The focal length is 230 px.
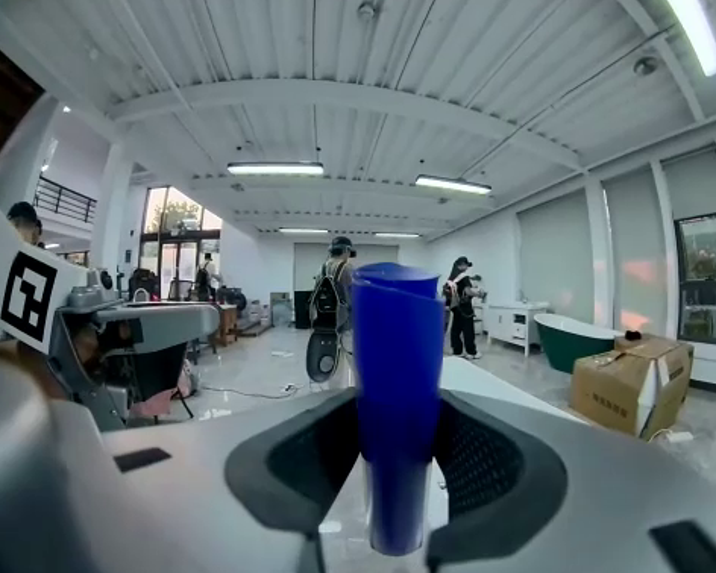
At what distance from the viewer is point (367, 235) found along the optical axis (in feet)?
16.94

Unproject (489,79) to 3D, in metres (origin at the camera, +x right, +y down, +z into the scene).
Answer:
(1.026, -1.770, 1.309)

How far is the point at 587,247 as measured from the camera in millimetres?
2208

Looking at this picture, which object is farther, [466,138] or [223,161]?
[223,161]

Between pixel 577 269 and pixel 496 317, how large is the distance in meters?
1.59

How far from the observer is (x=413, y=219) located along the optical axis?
487.0 centimetres

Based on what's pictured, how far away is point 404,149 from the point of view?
260.0 cm

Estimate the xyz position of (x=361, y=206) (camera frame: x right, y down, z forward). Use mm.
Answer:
(49, -1647, 4615)

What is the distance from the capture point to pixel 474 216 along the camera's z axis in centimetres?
444.0

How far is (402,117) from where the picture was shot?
79.05 inches

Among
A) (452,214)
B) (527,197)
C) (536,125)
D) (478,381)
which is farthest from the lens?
(452,214)

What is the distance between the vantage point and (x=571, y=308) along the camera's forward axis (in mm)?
2528

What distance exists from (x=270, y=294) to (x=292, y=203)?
2220mm

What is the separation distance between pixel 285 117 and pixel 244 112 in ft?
1.41

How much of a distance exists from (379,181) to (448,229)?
253.3 cm

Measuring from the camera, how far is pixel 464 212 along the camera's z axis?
4524 millimetres

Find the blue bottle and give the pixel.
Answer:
[396,341]

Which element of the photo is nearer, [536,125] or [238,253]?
[536,125]
